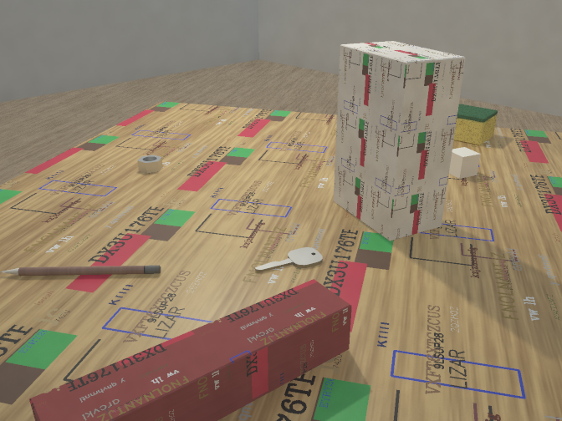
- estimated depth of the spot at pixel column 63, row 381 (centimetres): 34.0
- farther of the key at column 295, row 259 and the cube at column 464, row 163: cube
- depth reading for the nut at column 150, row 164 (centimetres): 65.2
